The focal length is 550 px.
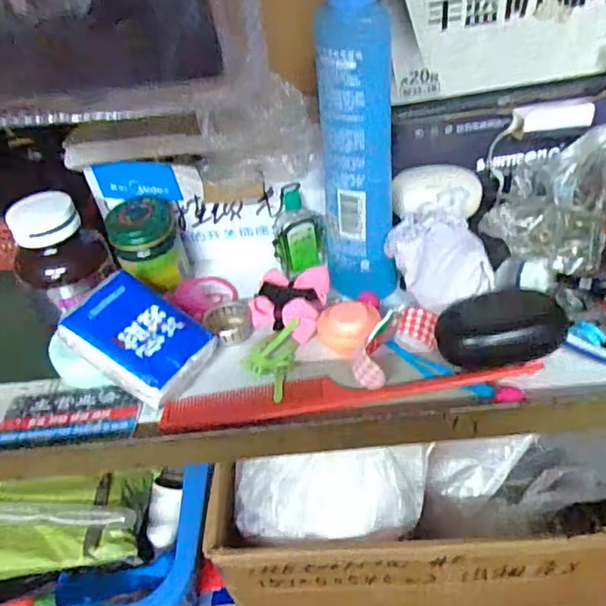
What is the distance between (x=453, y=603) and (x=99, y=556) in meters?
0.346

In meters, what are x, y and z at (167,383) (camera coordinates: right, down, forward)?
(-0.075, 0.044, 0.303)

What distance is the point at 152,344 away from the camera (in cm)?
31.2

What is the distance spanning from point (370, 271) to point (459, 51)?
146 millimetres

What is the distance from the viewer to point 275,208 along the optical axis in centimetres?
38.3

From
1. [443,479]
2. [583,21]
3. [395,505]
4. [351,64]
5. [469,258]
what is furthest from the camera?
[443,479]

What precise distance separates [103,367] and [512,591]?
17.89 inches

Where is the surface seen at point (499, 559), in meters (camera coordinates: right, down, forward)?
(0.157, 0.204, 0.436)

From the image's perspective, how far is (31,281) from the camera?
35.4cm

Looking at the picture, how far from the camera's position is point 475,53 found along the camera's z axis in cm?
33.8

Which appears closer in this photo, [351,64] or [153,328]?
[351,64]

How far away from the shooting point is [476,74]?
13.69 inches

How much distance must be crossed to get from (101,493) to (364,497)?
0.275 metres

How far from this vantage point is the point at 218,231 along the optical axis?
39.8 cm

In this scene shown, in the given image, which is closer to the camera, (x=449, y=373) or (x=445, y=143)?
(x=449, y=373)

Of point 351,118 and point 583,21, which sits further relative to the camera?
point 583,21

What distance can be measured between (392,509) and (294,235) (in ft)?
0.820

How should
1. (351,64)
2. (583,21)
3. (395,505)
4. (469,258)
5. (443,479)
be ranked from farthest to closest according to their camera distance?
(443,479)
(395,505)
(583,21)
(469,258)
(351,64)

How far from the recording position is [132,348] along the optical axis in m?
0.307

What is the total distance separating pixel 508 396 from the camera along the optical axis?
0.270 metres

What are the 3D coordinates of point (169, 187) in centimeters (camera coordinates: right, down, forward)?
(-9.0, -7.8, 36.8)

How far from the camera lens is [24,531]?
55.2 centimetres

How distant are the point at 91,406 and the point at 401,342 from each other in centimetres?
18.6
